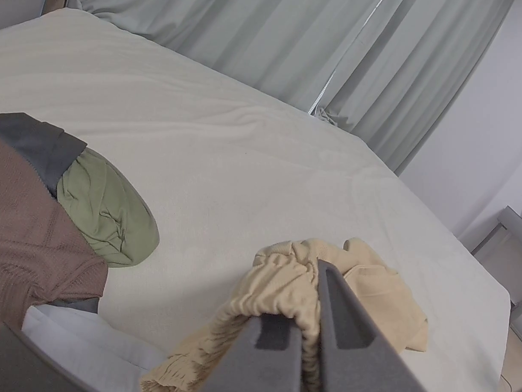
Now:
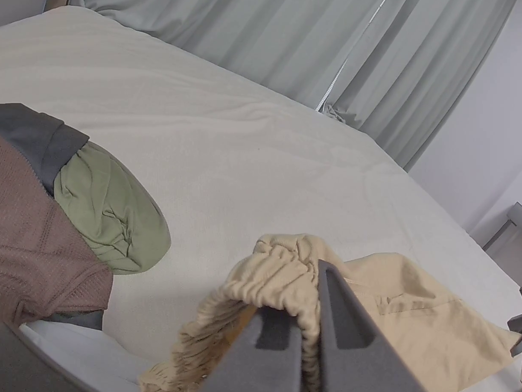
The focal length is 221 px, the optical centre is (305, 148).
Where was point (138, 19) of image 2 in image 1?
[134, 22]
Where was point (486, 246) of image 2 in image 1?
[475, 250]
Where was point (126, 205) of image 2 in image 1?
[120, 206]
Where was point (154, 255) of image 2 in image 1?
[144, 251]
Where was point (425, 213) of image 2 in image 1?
[411, 216]
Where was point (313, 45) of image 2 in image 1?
[305, 50]
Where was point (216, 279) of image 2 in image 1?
[200, 274]
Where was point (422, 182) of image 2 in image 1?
[412, 185]
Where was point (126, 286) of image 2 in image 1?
[119, 277]
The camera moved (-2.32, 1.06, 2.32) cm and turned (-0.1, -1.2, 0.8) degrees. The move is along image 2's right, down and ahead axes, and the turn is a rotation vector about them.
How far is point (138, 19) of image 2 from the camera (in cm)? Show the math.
Same point in image 1: (134, 22)
Lens distortion: too large to triangulate
Depth ≈ 72.4 cm
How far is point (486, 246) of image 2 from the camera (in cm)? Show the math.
Same point in image 1: (475, 250)
Lens distortion: too large to triangulate
Depth ≈ 174.2 cm
